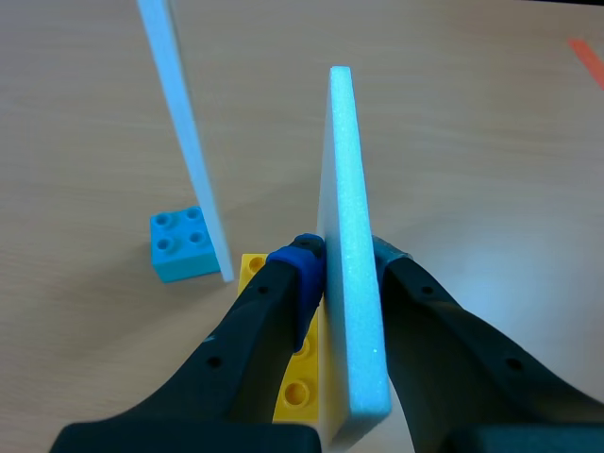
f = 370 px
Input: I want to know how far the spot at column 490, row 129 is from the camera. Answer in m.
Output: 0.289 m
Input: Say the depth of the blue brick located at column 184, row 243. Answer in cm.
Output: 18.6 cm
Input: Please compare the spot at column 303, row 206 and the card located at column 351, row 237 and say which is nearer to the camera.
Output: the card located at column 351, row 237
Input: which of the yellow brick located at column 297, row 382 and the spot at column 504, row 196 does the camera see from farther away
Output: the spot at column 504, row 196
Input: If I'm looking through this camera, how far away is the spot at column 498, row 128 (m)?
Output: 0.290 m
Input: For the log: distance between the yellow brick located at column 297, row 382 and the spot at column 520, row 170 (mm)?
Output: 227 mm
